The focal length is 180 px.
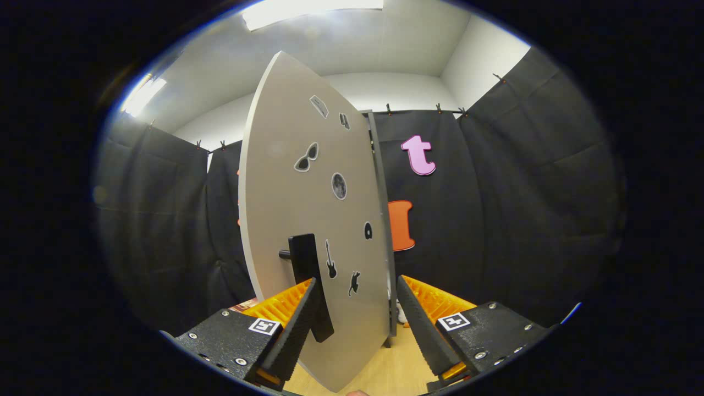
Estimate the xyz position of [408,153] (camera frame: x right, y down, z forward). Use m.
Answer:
(0.308, -0.361, 1.022)

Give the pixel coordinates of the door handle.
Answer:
[304,257]

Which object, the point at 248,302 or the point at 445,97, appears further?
the point at 445,97

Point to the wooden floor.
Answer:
[385,368]

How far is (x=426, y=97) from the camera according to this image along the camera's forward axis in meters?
1.49

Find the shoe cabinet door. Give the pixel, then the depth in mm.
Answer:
[308, 220], 214 mm

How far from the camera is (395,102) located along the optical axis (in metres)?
1.50

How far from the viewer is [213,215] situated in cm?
95.5

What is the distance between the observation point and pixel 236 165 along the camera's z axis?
1.04 m

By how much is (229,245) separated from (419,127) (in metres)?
1.54

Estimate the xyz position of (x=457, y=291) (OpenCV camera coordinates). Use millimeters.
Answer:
(636, 625, 890)

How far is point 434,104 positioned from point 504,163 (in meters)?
1.19

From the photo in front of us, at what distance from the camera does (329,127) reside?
296 millimetres

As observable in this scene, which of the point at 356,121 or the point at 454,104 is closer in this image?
the point at 356,121

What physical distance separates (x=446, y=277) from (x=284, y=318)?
3.606 ft

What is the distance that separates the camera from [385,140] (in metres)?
1.04

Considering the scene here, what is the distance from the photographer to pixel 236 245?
0.96 metres

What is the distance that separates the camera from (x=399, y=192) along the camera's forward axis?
997mm

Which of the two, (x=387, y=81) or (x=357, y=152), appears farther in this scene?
(x=387, y=81)

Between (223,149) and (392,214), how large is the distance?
54.69 inches
